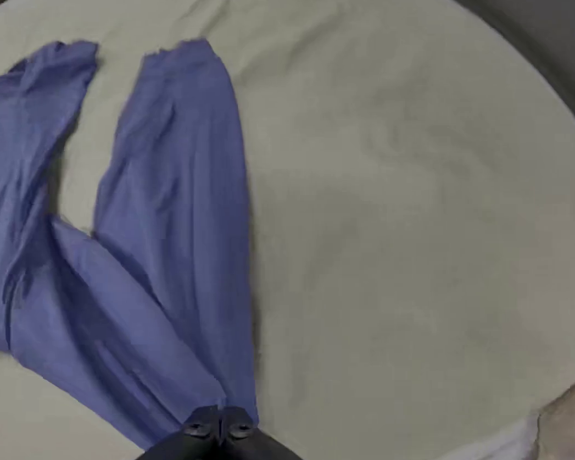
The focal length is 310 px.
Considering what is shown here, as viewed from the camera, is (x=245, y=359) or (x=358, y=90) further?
(x=358, y=90)

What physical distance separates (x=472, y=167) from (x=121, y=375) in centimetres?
32.8

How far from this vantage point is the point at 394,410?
0.17 m

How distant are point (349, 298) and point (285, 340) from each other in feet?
0.17

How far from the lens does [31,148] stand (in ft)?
0.78

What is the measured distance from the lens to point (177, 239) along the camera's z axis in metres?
0.21

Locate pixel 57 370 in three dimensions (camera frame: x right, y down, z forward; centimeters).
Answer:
(-15.4, 9.3, 15.6)

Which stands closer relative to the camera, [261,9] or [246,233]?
[246,233]

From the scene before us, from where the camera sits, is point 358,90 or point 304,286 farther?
point 358,90

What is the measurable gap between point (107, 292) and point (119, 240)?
0.04 meters

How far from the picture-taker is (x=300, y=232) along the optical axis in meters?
0.22

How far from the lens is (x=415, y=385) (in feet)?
0.60

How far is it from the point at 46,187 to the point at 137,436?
223 millimetres

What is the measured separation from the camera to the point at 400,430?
16.7cm

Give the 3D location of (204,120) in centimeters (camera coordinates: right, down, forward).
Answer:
(-6.9, -9.8, 25.8)

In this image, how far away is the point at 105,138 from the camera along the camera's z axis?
247 mm

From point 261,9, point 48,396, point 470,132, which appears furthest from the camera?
point 261,9

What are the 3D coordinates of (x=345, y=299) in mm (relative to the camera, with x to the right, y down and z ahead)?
(39, 44, 203)

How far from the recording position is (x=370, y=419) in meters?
0.17

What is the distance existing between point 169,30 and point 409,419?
482 millimetres

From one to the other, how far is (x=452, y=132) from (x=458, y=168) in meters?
0.05

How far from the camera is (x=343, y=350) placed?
190mm

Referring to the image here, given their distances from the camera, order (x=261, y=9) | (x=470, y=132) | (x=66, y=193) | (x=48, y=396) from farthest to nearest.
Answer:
1. (x=261, y=9)
2. (x=470, y=132)
3. (x=66, y=193)
4. (x=48, y=396)
